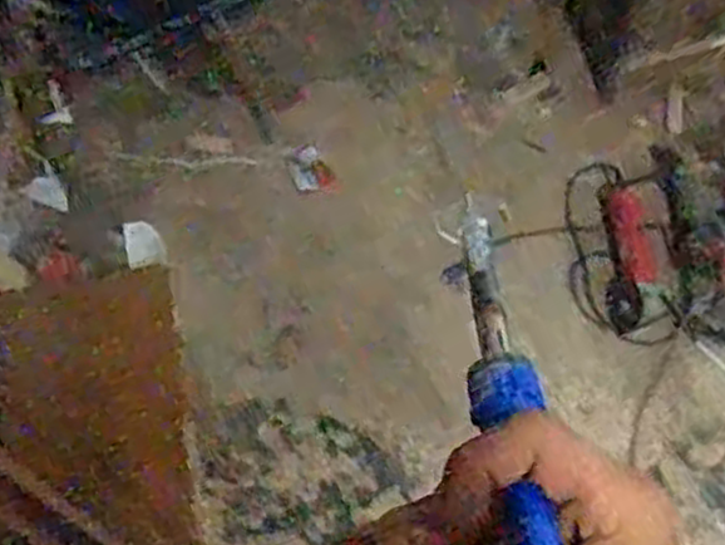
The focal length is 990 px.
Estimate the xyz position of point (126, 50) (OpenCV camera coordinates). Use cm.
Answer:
(-46.0, -42.5, 196.7)

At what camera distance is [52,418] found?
5.829ft

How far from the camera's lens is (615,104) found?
1.93 meters

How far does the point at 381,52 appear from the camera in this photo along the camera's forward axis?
2.02 metres

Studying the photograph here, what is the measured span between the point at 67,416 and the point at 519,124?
1035mm

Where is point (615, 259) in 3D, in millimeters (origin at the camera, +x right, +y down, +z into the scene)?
(464, -21, 1842)

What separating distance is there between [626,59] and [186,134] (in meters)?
0.85

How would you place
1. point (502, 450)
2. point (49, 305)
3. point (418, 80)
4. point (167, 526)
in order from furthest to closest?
1. point (418, 80)
2. point (49, 305)
3. point (167, 526)
4. point (502, 450)

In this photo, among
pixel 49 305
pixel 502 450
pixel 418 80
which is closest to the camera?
pixel 502 450

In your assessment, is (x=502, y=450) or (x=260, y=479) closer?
(x=502, y=450)

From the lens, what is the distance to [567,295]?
5.963 ft

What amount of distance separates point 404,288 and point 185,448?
1.675ft

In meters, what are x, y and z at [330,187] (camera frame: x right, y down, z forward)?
(-0.064, -0.163, 1.974)

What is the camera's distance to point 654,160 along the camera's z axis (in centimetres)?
188.0

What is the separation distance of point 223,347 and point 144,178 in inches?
14.55

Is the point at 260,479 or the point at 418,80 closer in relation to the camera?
the point at 260,479

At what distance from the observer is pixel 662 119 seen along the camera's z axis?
6.261ft

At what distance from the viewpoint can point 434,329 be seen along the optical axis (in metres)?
1.85

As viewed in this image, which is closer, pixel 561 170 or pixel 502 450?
pixel 502 450

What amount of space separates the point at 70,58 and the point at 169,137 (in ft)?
0.77

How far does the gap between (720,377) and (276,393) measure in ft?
2.61

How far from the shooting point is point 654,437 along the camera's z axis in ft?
5.59

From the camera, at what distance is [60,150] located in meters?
1.94
